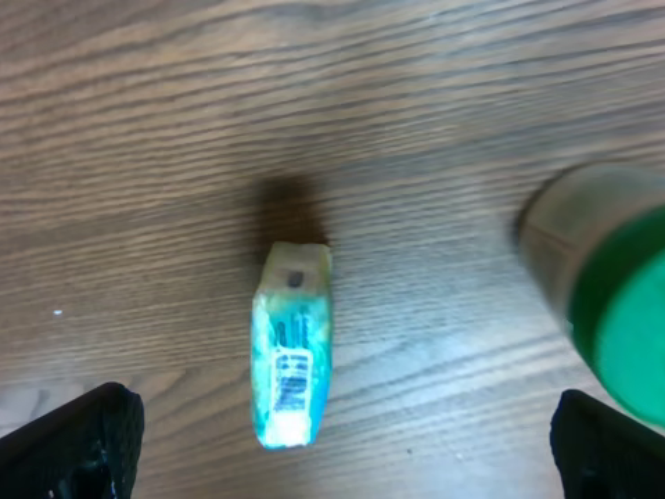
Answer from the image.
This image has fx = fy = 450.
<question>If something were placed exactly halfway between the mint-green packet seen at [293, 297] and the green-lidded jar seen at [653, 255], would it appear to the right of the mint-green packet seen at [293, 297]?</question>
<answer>yes</answer>
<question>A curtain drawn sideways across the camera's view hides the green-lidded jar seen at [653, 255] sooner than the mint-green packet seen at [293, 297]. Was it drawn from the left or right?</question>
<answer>right</answer>
